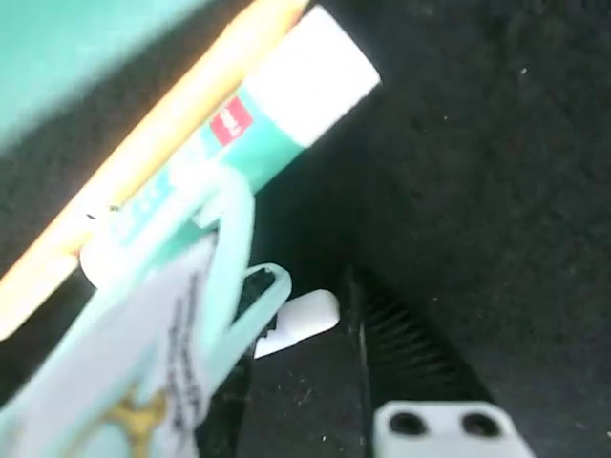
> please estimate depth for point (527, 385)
0.134 m
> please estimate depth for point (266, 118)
0.093 m
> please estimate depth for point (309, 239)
0.120 m
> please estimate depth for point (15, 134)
0.114 m
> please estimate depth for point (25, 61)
0.106 m
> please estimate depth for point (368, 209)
0.115 m
